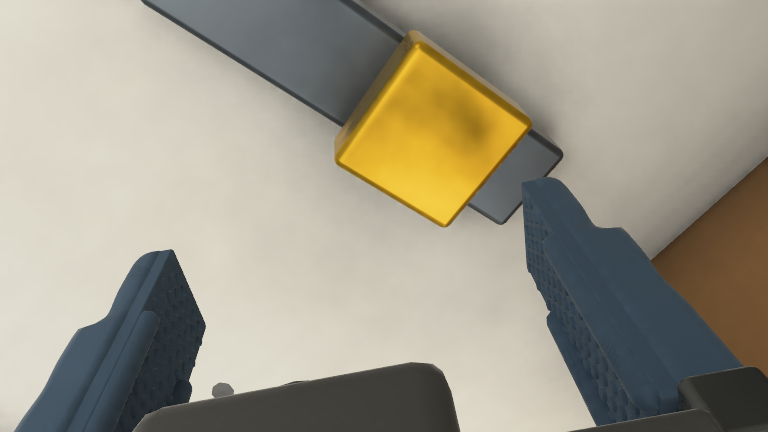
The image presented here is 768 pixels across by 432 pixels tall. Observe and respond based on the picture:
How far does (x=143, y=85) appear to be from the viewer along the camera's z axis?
0.701ft

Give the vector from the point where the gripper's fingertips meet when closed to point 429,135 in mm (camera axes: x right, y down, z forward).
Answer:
(23, -38, 29)

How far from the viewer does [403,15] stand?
0.208 m

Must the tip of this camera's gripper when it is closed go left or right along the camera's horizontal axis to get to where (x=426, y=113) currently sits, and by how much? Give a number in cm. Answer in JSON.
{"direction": "right", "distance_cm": 2.2}

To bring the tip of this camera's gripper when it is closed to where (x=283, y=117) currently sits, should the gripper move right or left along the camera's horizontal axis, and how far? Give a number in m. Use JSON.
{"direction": "left", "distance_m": 0.032}

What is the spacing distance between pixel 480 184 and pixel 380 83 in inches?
1.94

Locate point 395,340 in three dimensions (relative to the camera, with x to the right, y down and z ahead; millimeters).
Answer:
(6, 63, 284)

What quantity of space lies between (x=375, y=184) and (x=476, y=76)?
50 mm

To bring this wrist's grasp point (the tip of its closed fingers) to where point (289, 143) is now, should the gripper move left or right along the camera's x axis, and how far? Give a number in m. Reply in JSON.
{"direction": "left", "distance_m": 0.031}

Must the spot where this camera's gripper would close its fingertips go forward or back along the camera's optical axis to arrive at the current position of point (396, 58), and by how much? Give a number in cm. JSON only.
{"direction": "forward", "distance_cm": 2.6}

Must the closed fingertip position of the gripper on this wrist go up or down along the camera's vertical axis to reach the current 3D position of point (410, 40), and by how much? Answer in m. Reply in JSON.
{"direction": "up", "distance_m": 0.067}

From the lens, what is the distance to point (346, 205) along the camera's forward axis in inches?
9.63

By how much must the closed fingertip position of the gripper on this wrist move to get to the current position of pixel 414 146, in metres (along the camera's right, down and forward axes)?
(0.018, -0.035, 0.031)

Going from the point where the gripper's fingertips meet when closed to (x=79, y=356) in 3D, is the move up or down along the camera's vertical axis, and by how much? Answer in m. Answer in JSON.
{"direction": "down", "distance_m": 0.018}

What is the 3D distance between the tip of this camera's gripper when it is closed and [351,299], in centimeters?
11.6

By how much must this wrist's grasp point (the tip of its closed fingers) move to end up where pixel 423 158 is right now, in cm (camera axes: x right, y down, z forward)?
(2.1, -3.1, 3.3)

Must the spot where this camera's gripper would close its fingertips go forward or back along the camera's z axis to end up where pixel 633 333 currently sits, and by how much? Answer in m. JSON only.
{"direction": "back", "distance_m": 0.062}

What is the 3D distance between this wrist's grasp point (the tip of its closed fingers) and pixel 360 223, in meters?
0.092

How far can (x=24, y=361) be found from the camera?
0.898 feet

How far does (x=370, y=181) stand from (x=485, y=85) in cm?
5.0
